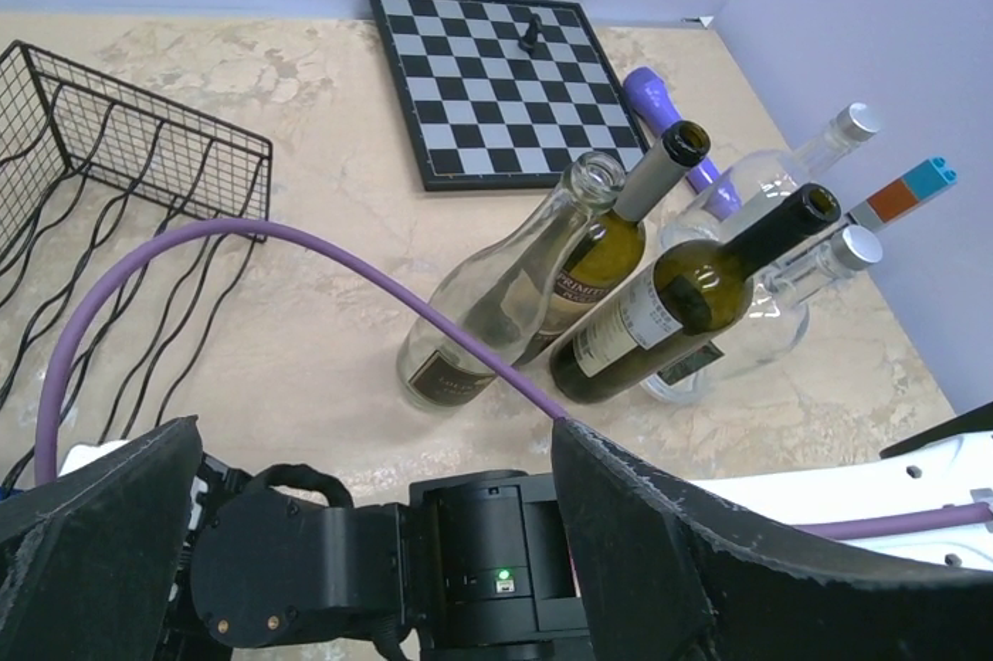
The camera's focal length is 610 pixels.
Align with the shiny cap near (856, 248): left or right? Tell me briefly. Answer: The answer is right.
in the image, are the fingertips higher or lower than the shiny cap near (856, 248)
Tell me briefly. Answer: The fingertips are lower in the image.
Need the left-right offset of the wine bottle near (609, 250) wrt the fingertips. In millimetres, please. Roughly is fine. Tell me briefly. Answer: I'd say 151 mm right.
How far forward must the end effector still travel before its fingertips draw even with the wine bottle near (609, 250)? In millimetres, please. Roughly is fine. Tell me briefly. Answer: 246 mm or so.
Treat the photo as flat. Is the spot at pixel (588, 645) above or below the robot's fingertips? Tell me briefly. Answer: The spot at pixel (588, 645) appears below the robot's fingertips in the photo.
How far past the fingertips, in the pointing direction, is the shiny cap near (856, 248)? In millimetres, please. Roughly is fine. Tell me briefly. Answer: Estimated 251 mm.
